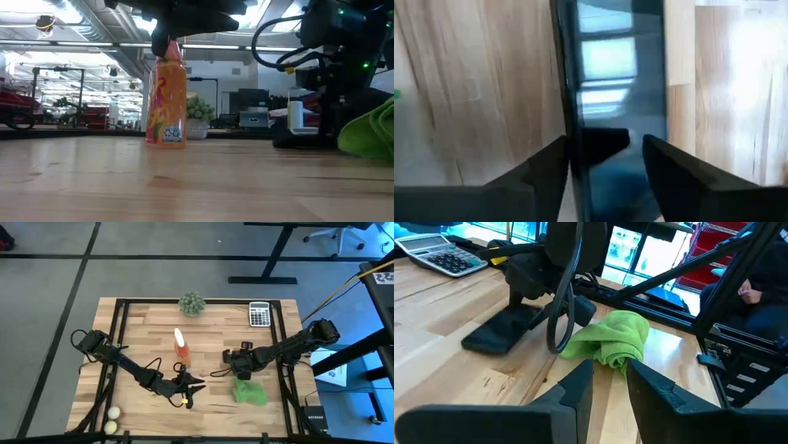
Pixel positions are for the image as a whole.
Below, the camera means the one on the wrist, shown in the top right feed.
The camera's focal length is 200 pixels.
### In gripper-forward terms, how far away is the dark glossy flat slab at (616, 73) from the tips (inches)? Return JSON.
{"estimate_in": 0.6}

### Give me the in-plane correction for aiming the gripper at the dark glossy flat slab at (616, 73). (Unit: inches) Return JSON. Count right and down as positive.
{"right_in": 0.1, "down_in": -1.4}

